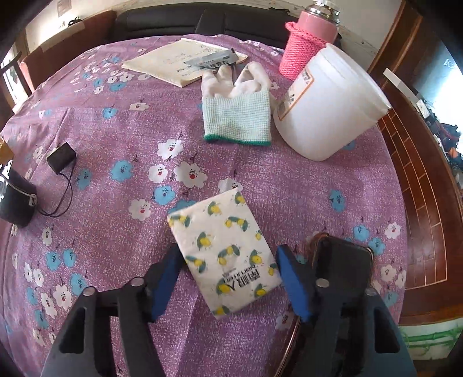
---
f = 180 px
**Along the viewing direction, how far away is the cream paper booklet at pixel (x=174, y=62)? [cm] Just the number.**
23.1

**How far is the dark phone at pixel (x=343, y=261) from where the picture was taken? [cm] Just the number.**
12.4

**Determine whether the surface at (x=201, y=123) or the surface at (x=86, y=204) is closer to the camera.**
surface at (x=86, y=204)

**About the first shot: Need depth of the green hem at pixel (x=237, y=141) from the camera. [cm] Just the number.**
15.7

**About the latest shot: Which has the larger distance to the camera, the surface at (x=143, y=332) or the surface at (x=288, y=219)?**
surface at (x=288, y=219)

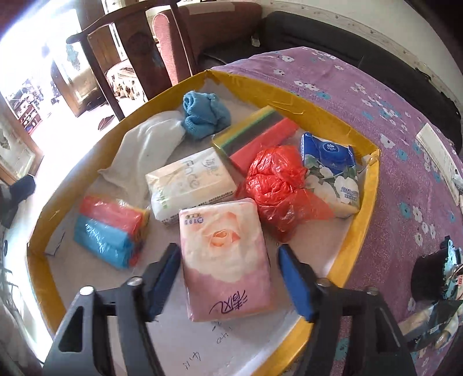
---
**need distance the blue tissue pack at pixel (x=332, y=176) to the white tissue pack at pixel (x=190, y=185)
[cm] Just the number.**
11.2

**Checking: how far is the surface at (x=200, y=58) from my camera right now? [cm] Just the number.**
93.0

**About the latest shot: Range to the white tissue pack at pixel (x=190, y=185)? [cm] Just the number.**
13.0

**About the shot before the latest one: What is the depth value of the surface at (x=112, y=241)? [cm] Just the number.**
11.4

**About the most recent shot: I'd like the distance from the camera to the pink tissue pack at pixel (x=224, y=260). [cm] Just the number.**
10.1

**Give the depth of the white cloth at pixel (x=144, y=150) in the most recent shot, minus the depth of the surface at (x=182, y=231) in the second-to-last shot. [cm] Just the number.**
4.2

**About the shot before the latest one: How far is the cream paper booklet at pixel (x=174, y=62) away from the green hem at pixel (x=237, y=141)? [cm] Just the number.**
22.5

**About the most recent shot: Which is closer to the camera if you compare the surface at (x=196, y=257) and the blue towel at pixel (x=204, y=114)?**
surface at (x=196, y=257)

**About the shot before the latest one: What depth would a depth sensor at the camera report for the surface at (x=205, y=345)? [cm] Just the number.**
9.3

